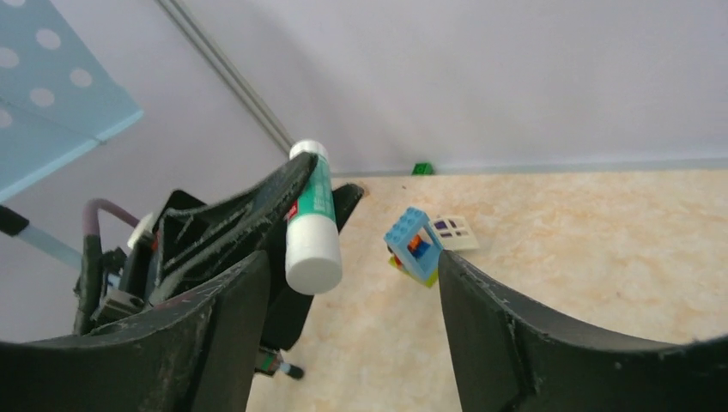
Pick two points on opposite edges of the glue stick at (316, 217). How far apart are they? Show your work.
Real span ≈ 1.9 cm
Edge pixels: (287, 217), (335, 217)
Apparent span = 335 - 287 = 48 px
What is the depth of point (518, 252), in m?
0.54
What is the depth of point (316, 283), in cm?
13.1
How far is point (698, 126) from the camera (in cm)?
48.7
